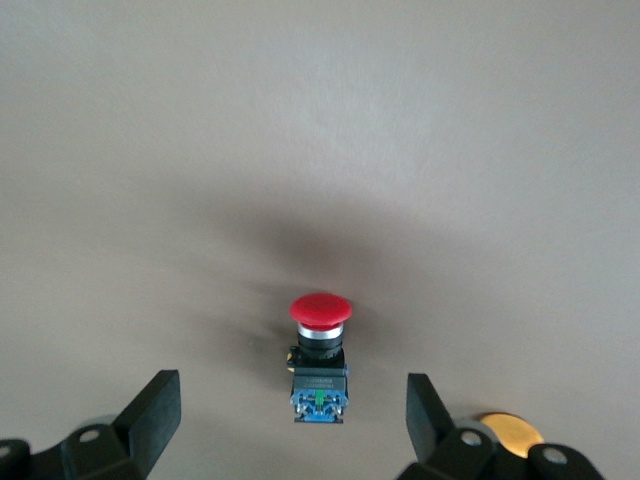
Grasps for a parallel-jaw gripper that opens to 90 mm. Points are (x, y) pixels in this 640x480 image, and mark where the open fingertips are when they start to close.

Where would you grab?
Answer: [[274, 348], [363, 353]]

